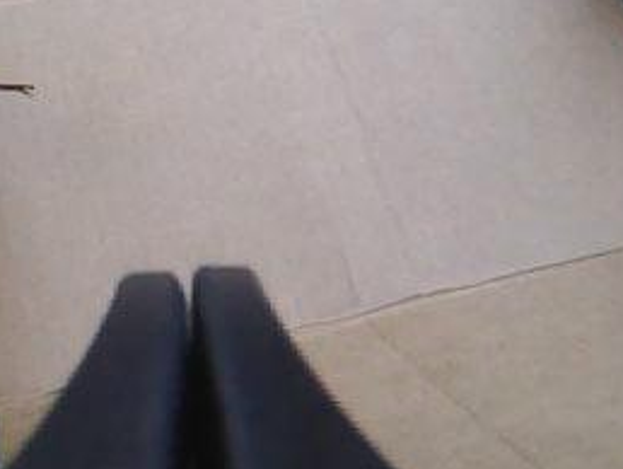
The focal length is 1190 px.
Find the depth of pixel (344, 119).
=> 29.0 cm
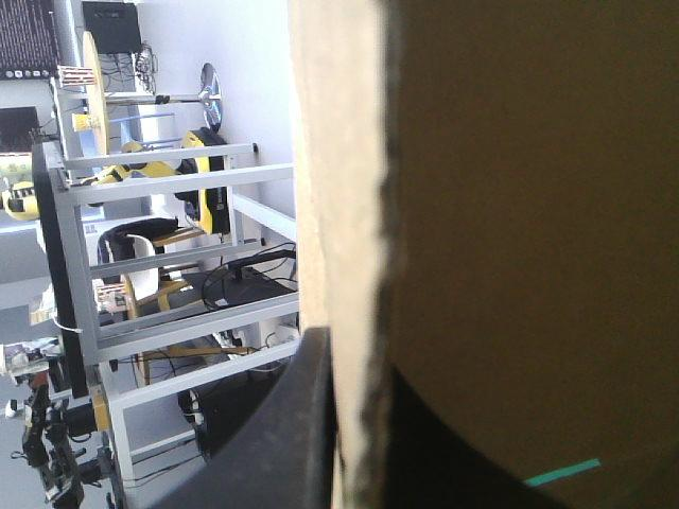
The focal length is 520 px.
Find the depth of pixel (243, 385).
=> 269.6 cm
